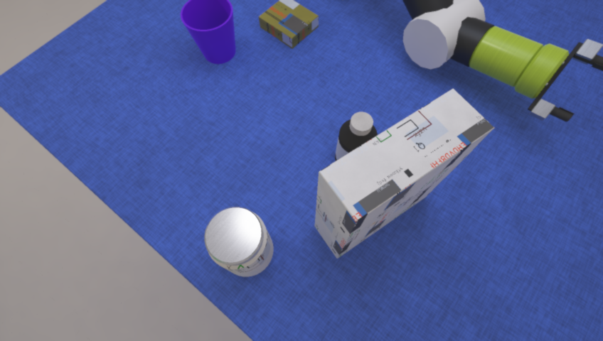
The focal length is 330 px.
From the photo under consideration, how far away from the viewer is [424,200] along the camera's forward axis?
1.681ft

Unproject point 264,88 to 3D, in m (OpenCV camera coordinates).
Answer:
(-0.069, -0.151, 0.605)

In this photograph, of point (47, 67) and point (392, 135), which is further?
point (47, 67)

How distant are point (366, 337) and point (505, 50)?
46.4 cm

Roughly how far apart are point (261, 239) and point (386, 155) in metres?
0.17

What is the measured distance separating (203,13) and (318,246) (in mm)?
463

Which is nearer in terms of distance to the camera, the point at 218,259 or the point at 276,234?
the point at 218,259

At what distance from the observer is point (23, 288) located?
110.8cm

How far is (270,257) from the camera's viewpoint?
18.22 inches

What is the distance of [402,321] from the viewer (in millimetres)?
444

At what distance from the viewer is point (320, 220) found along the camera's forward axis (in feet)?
1.42

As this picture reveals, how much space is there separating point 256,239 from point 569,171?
512mm

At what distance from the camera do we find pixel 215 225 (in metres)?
0.39

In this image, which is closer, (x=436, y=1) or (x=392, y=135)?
(x=392, y=135)

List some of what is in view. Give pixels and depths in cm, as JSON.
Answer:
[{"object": "jar", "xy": [239, 241], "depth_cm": 38.2}, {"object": "box", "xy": [395, 170], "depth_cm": 30.7}, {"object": "cup", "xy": [210, 18], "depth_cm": 61.1}]

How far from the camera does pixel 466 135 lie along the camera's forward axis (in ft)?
1.05

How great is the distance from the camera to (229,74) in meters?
0.62

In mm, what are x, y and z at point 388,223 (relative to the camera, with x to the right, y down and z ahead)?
(132, 81, 499)
